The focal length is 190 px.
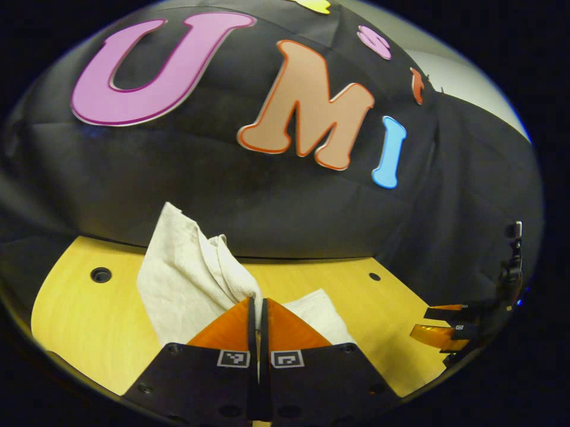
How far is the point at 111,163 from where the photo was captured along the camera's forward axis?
0.228 m

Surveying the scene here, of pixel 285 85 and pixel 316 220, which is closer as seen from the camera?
pixel 285 85

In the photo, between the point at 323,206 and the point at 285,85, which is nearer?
the point at 285,85

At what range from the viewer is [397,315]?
0.419 m

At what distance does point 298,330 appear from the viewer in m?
0.087

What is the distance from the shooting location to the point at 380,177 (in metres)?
0.514

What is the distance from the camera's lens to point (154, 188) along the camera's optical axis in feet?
0.973

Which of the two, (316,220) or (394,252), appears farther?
(394,252)

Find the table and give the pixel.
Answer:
[82,314]

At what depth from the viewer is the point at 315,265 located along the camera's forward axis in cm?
58.3

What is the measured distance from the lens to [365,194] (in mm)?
525

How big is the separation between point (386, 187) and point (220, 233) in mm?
519

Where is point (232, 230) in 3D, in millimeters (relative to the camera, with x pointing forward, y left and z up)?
(418, 119, -45)

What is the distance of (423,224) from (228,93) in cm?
87.6

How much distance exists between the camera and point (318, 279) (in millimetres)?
527

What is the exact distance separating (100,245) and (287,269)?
0.525 m

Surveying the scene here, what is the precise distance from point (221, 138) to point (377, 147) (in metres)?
0.411

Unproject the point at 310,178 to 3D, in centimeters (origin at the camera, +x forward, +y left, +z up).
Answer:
(42.5, -5.9, 9.1)
